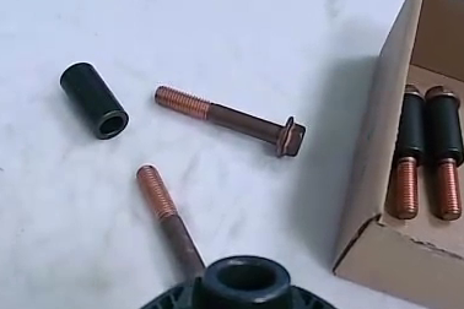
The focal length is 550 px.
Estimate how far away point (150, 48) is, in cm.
29.2
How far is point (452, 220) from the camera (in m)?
0.266
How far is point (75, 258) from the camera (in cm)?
22.4
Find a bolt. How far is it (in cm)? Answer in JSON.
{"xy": [285, 135], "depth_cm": 26.1}
